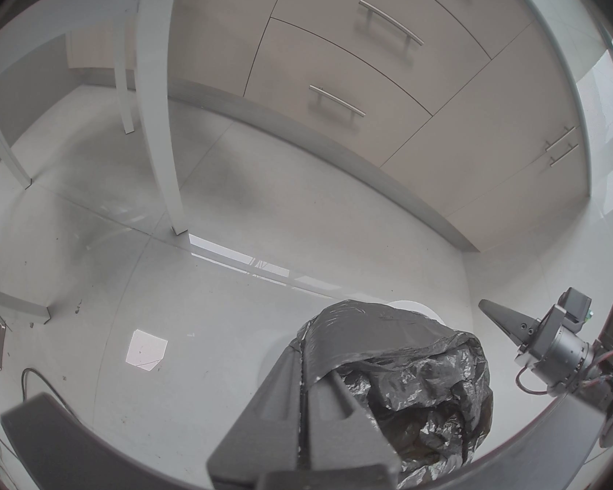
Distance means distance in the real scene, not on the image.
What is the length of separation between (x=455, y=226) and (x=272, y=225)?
771 millimetres

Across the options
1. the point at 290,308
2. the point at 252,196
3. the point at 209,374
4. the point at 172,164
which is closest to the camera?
the point at 172,164

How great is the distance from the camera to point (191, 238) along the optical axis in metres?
0.333

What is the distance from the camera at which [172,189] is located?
22.3 centimetres

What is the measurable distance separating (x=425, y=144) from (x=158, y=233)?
2.282ft

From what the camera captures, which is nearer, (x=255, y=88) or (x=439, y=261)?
(x=255, y=88)

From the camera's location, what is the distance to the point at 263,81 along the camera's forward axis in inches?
14.88

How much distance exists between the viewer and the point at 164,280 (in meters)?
0.280

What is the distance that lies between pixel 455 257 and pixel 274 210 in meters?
0.967

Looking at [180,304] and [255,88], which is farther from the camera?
[255,88]

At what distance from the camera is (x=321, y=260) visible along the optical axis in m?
0.449

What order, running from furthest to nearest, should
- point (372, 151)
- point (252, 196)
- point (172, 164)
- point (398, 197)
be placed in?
point (398, 197) → point (372, 151) → point (252, 196) → point (172, 164)

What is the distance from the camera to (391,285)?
0.527 m

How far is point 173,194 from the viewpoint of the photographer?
232 mm

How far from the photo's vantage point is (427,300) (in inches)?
23.14

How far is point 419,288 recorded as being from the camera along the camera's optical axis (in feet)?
1.934

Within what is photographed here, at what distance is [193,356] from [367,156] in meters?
0.650

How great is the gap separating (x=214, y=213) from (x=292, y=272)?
213 mm

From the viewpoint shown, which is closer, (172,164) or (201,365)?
(172,164)

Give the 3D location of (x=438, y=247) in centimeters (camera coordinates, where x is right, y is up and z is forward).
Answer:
(61.6, -0.8, 77.8)

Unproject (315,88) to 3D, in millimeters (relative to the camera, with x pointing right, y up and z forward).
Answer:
(25, 375, 374)

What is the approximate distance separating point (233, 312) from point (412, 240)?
671 millimetres

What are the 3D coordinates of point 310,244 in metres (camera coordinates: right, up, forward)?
(0.010, 0.001, 0.454)
